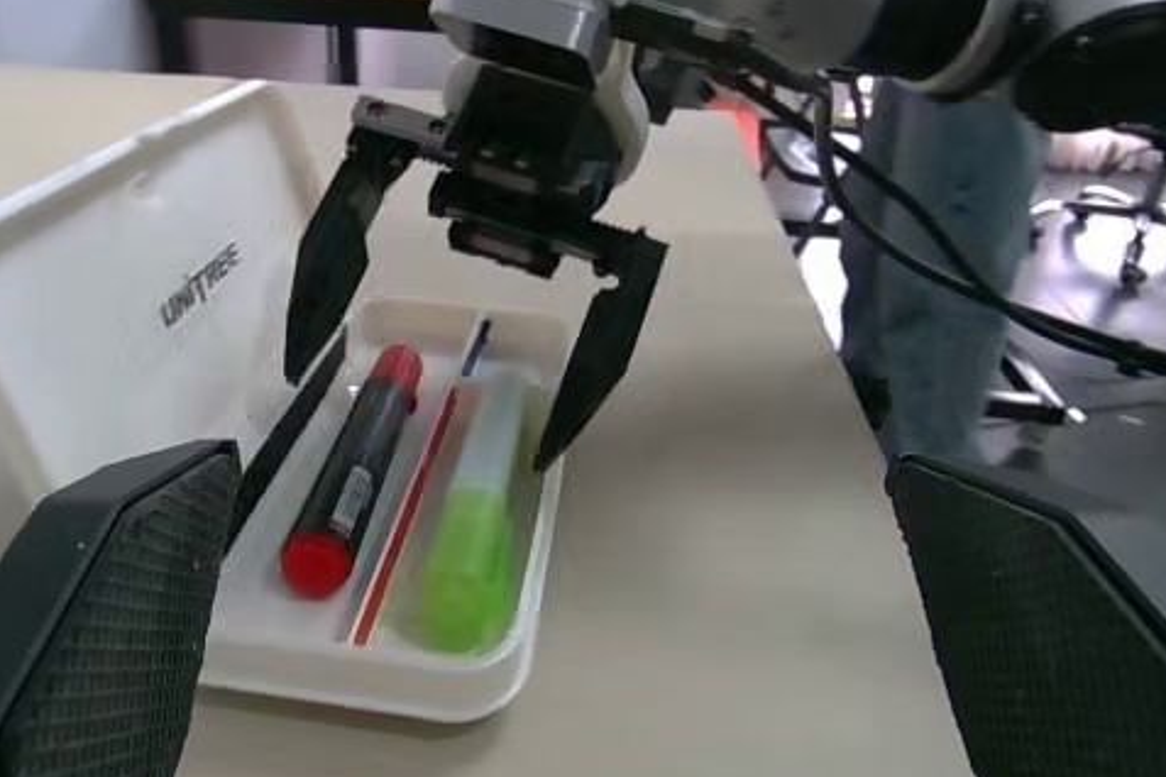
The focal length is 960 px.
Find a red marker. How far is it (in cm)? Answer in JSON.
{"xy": [319, 550], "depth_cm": 23.2}
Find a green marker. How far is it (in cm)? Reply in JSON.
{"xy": [465, 597], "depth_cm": 21.8}
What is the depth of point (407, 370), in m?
0.315
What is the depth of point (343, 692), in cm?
20.1
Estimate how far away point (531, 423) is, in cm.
29.7
